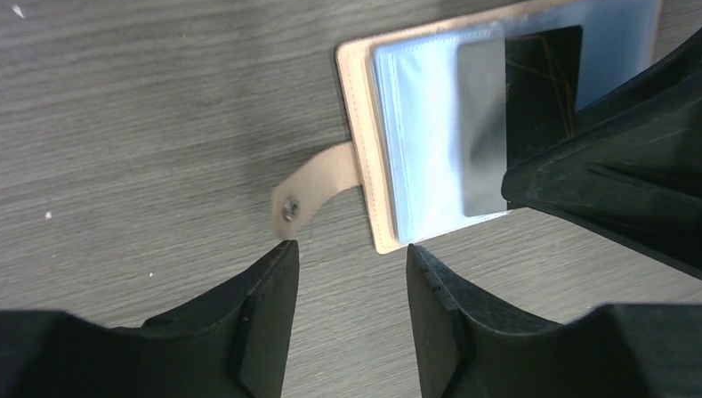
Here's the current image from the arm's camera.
Compared with the surface at 462,109, is the surface at 326,307 farther from the camera? True or false? true
How much distance separates the camera from the surface at 491,325, in cm? ~7.0 cm
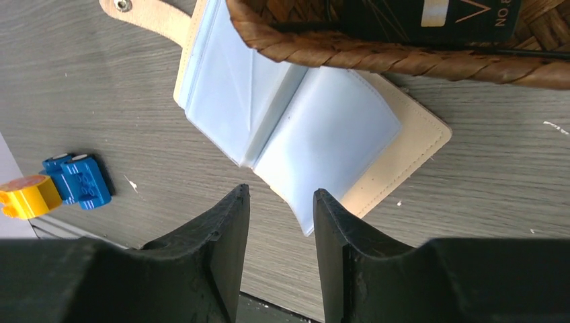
Compared with the surface at 260,81, is the surface at 102,74 farther from the camera? True or false? true
How much distance separates the camera from the surface at 548,169, in cm? ~12.6 cm
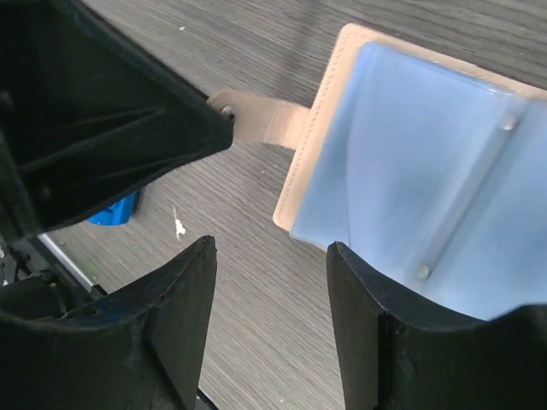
Compared with the surface at 381,117, is the surface at 204,261 farther from the camera? True or false? false
How much distance separates the camera from the surface at 151,219, in cm? ~26.8 cm
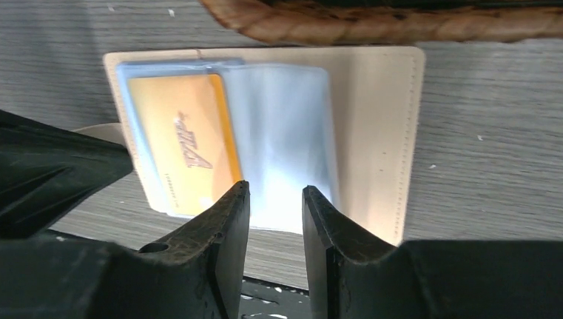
Compared with the surface at 258,317, is the surface at 196,119 farther from the camera? True or false? false
How much distance separates the camera from the surface at 2,104, in cm? ~21.6 cm
